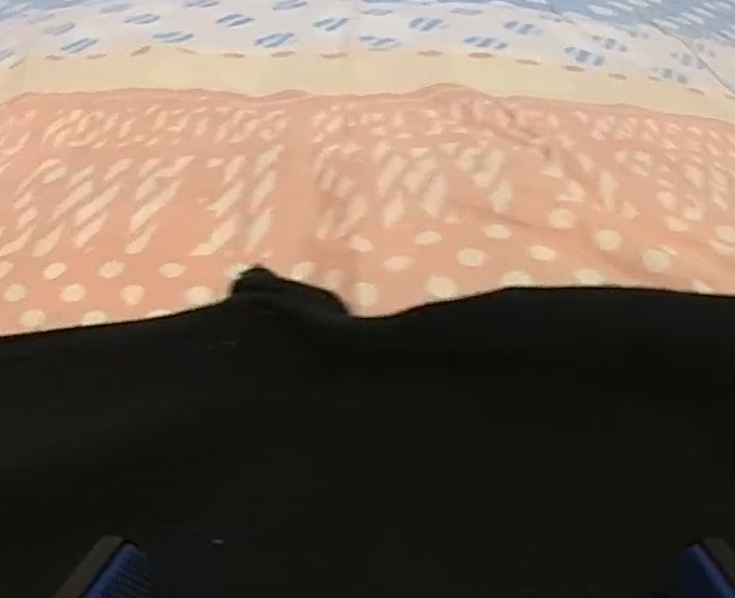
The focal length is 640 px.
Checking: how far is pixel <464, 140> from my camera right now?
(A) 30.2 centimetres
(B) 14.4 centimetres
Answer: A
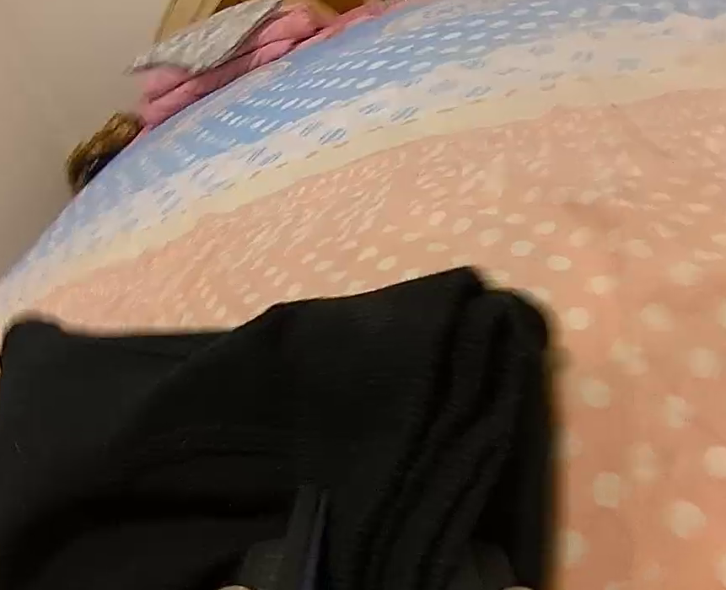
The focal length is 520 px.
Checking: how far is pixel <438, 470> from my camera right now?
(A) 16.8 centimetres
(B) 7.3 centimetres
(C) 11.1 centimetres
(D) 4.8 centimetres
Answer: C
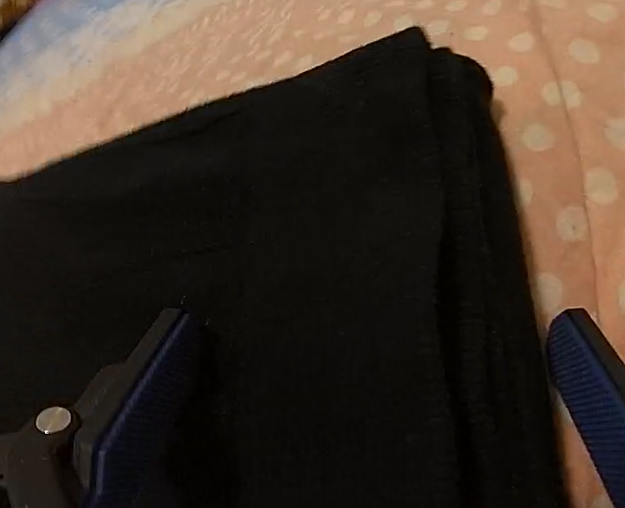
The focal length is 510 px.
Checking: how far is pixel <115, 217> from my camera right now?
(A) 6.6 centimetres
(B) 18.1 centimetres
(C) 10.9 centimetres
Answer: B
